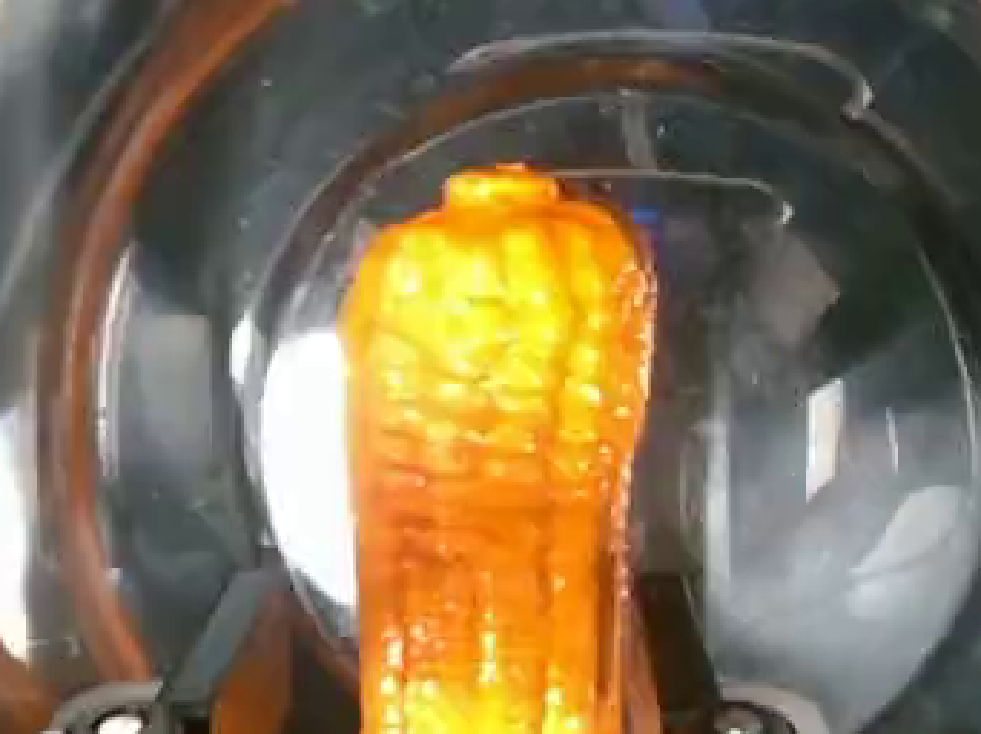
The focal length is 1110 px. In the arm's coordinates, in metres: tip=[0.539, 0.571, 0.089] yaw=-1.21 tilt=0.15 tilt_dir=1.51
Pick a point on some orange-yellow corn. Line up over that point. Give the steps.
Orange-yellow corn: pixel (491, 508)
Where the gripper would land: (462, 617)
Offset right in the picture ≈ 0.006 m
Offset up in the picture ≈ 0.018 m
Picture right, in the arm's axes = (cos(yaw), sin(yaw)) = (cos(-1.21), sin(-1.21)) = (0.353, -0.936)
Picture up, in the arm's axes = (-sin(yaw), cos(yaw)) = (0.936, 0.353)
Move = offset right × picture right + offset up × picture up = 0.006 × (0.353, -0.936) + 0.018 × (0.936, 0.353) = (0.019, 0.001) m
Target = tip + move = (0.539, 0.571) + (0.019, 0.001) = (0.558, 0.572) m
Distance to move = √(0.019² + 0.001²) = 0.019 m
Lined up before moving (within 0.02 m)? 0.019 < 0.02, so yes
